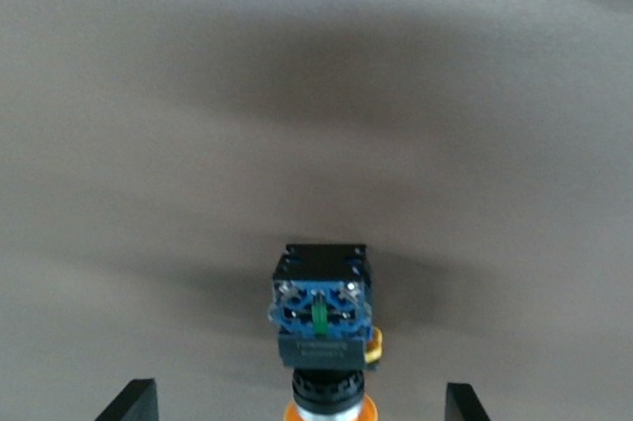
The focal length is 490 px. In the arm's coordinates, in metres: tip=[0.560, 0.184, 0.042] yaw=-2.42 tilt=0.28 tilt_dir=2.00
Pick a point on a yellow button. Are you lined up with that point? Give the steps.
Yellow button: at (325, 346)
Where the gripper would land: (312, 356)
Error right in the picture ≈ 0.005 m
Error up in the picture ≈ 0.005 m
Picture right, in the arm's axes = (cos(yaw), sin(yaw)) = (cos(-2.42), sin(-2.42)) = (-0.751, -0.661)
Picture up, in the arm's axes = (-sin(yaw), cos(yaw)) = (0.661, -0.751)
Move = error right × picture right + error up × picture up = 0.005 × (-0.751, -0.661) + 0.005 × (0.661, -0.751) = (0.000, -0.007) m
Goal = tip + move = (0.560, 0.184) + (0.000, -0.007) = (0.560, 0.177) m
Distance to move = √(0.000² + (-0.007)²) = 0.007 m
Lined up (within 0.02 m)? 0.007 < 0.02, so yes
